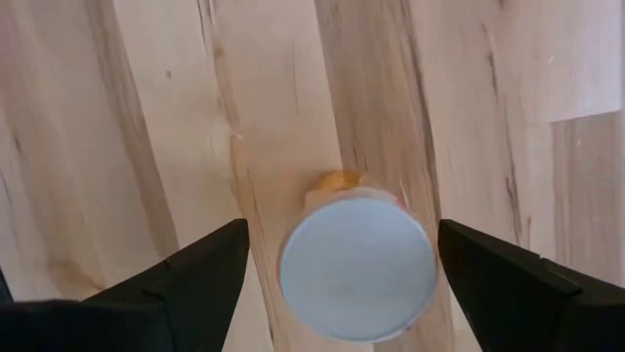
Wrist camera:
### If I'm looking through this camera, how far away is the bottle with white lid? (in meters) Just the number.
0.092

